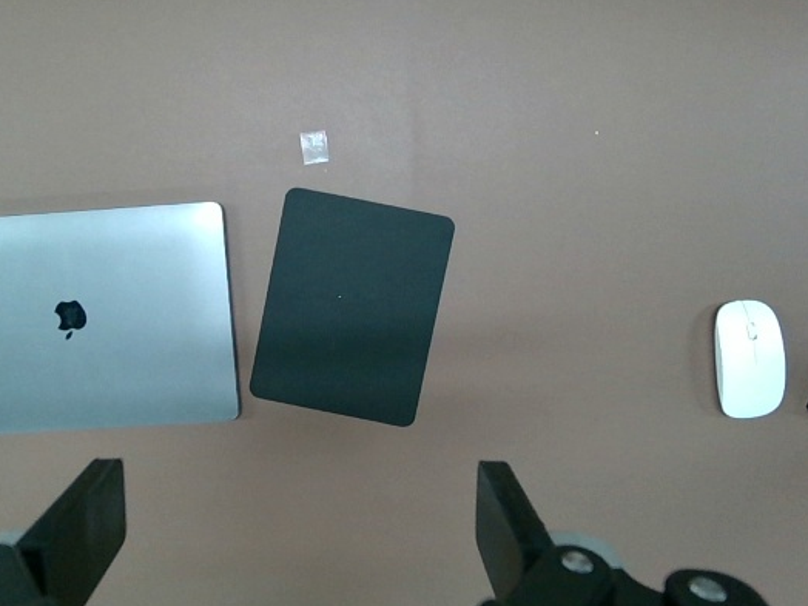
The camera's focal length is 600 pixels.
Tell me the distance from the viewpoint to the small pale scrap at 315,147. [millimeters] 563 millimeters
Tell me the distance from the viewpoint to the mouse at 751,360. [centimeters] 54.5 centimeters
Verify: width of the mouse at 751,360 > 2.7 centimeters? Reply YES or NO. YES
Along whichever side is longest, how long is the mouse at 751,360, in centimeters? 11.2 centimeters
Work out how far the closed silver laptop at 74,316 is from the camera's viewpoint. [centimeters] 56.8 centimeters
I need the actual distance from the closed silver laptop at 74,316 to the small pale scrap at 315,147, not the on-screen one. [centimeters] 28.0 centimeters
